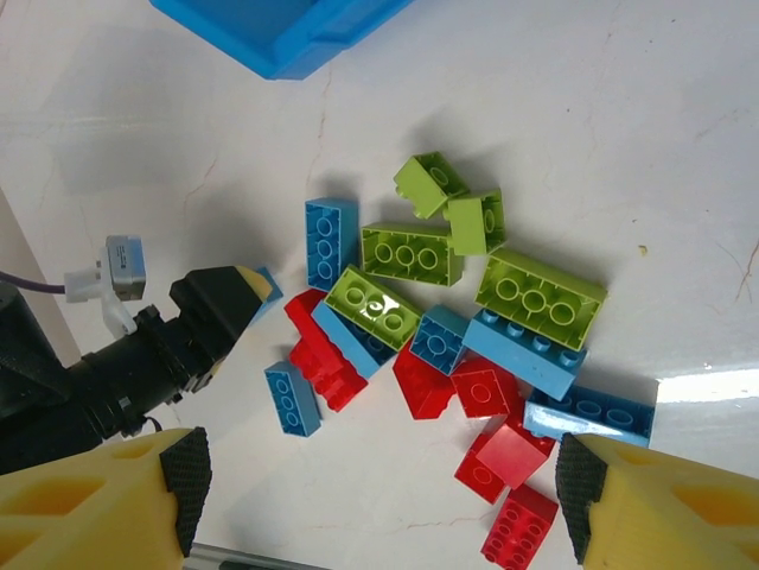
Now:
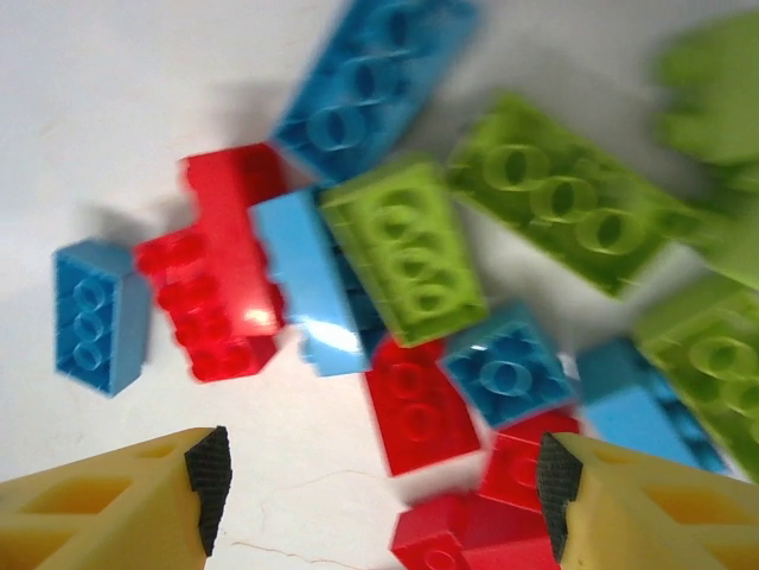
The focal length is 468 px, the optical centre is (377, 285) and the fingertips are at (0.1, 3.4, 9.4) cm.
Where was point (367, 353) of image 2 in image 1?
[378, 360]
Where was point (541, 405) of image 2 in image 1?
[459, 352]
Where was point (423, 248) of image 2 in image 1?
[375, 301]
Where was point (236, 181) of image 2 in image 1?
[303, 306]
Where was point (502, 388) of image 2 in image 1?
[439, 351]
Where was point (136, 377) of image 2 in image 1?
[318, 426]
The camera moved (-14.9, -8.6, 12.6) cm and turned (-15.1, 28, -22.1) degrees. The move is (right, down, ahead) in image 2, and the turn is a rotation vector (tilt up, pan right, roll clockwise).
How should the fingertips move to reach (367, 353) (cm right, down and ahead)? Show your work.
In image 1: (378, 360)
Lens distortion: small
With the camera's turn undone = (378, 360) rotated by (15.1, -28, 22.1) degrees = (127, 183)
Disparity in x = 127 - 367 = -240 px
Pixels from centre = 127 - 377 = -250 px
Depth = (focal length · move right - pixels from centre · move ahead) / disparity = (468 · (-14.9) - (-250) · 12.6) / (-240) = (-6973.2 - (-3150)) / (-240) = -3823.2 / (-240) = 15.9 cm
Right of the camera = (x - centre x) · depth / focal length = (367 - 377) · 15.9 / 468 = -0.3 cm
Down from the camera = (y - centre y) · depth / focal length = (353 - 285) · 15.9 / 468 = 2.3 cm
From the fingertips = (right, down, depth) - fingertips = (-0.3, 2.3, 15.9) - (0.1, 3.4, 9.4) = (-0.4, -1.1, 6.5) cm
Between the fingers? no
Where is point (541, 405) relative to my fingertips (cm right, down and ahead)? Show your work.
In image 1: (459, 352)
Lens distortion: small
With the camera's turn undone = (459, 352) rotated by (15.1, -28, 22.1) degrees = (221, 210)
Disparity in x = 221 - 541 = -320 px
Pixels from centre = 221 - 377 = -156 px
Depth = (focal length · move right - pixels from centre · move ahead) / disparity = (468 · (-14.9) - (-156) · 12.6) / (-320) = (-6973.2 - (-1965.6)) / (-320) = -5007.6 / (-320) = 15.6 cm
Right of the camera = (x - centre x) · depth / focal length = (541 - 377) · 15.6 / 468 = 5.5 cm
Down from the camera = (y - centre y) · depth / focal length = (405 - 285) · 15.6 / 468 = 4.0 cm
From the fingertips = (right, down, depth) - fingertips = (5.5, 4.0, 15.6) - (0.1, 3.4, 9.4) = (5.4, 0.6, 6.2) cm
Between the fingers? no
